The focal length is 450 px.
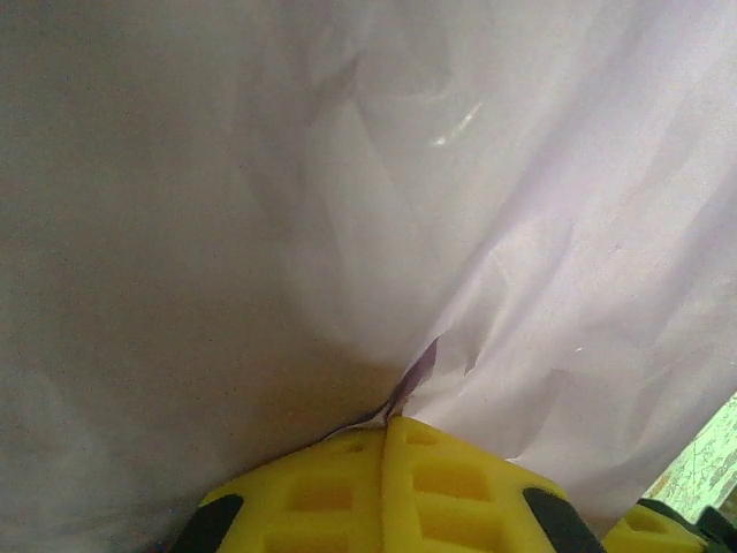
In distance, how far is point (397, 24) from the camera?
2.22 inches

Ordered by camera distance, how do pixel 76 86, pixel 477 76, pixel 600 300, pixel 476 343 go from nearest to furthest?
1. pixel 76 86
2. pixel 477 76
3. pixel 476 343
4. pixel 600 300

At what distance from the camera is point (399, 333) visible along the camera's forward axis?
7.8cm

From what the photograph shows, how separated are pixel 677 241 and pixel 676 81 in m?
0.05

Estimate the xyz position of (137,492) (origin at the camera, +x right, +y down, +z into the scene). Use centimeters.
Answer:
(-3.4, 3.1, 6.4)

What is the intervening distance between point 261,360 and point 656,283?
120 millimetres

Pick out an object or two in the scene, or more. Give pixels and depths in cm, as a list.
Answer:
- paper (346, 207): 6.4 cm

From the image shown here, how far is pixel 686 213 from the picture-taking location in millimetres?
127

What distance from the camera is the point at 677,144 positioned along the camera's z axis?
107 mm

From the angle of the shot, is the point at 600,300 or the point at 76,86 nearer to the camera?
the point at 76,86

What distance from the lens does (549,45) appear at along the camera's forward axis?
0.07m

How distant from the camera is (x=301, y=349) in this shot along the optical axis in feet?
0.23

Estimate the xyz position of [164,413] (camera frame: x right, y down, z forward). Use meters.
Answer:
(-0.029, 0.019, 0.061)

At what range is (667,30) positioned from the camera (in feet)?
0.28

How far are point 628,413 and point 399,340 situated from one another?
0.11 meters

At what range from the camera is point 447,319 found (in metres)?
0.08

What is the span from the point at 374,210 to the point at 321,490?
0.04 metres

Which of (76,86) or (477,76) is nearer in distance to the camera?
(76,86)
